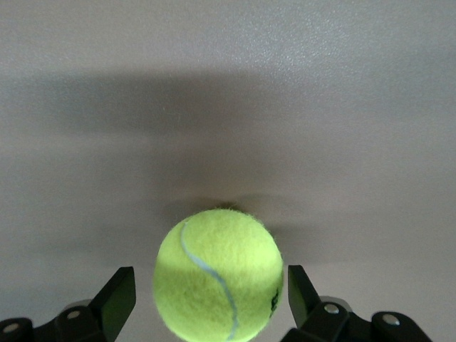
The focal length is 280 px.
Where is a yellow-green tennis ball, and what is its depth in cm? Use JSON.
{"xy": [219, 271], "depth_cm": 12.0}
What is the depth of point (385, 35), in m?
0.133
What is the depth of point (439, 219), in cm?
16.6
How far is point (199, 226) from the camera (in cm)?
13.4
